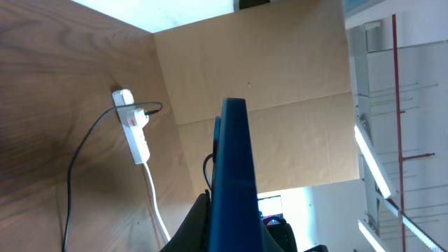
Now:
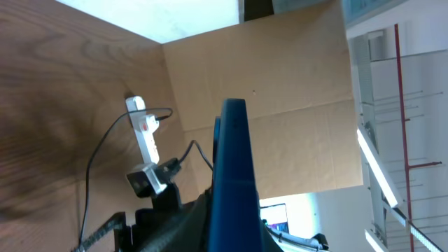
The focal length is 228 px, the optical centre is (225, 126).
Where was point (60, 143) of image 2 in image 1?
[36, 142]
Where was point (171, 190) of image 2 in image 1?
moved
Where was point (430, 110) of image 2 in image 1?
[425, 102]
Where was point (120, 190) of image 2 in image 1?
[106, 190]
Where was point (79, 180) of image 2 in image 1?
[58, 182]
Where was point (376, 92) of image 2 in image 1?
[372, 84]
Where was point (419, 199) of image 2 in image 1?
[412, 190]
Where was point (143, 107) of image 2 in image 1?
[131, 101]
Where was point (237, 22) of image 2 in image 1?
[232, 10]
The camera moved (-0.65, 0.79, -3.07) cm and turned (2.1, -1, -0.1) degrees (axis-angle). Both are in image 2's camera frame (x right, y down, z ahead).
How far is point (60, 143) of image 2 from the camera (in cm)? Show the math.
Match in image 1: (36, 142)
Lens distortion: small
Corrected for the turn = (36, 142) rotated by (-2.1, 1, 0.1) degrees = (42, 150)
Disparity in x = 42 − 60 = -18 px
Pixels from centre = 42 − 225 = -183 px
Depth = (focal length × move right − pixels from centre × move ahead) ÷ disparity = (228 × (-0.65) − (-183) × (-3.07)) ÷ (-18) = (-148.2 − 561.81) ÷ (-18) = -710.01 ÷ (-18) = 39.4 cm
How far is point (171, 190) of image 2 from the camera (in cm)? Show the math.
Match in image 1: it moved, so can't triangulate
Estimated depth ≈ 31.7 cm
